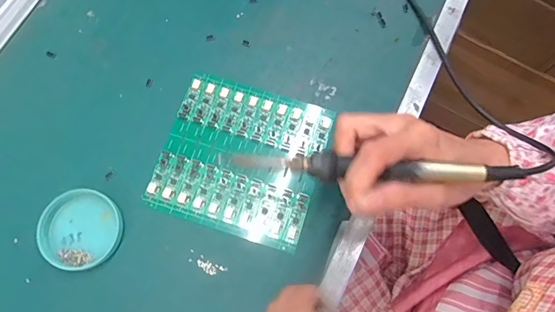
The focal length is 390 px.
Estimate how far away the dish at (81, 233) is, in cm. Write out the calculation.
Edge pixels: (36, 229), (123, 229)
Physical size ~ 7.3 cm
Apparent size = 123 - 36 = 87 px
Depth = focal length * physical size / apparent size = 390 * 7.3 / 87 = 32.7 cm
